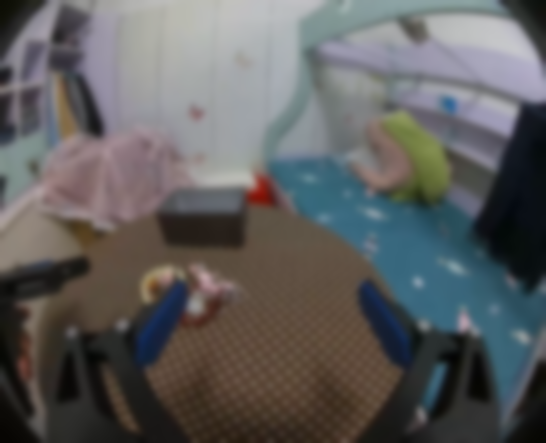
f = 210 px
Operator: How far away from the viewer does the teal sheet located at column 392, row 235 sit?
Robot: 826 millimeters
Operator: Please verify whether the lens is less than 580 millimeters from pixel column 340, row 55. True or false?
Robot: false
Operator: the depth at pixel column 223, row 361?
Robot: 178 millimeters
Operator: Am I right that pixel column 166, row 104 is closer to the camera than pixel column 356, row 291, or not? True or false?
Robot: false
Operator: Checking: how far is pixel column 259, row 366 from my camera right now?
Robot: 175 millimeters
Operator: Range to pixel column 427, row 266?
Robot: 647 millimeters
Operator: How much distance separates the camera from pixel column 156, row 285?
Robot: 244 millimeters
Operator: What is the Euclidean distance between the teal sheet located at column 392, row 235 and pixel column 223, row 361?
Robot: 874 millimeters
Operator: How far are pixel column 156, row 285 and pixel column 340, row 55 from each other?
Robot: 1835 millimeters
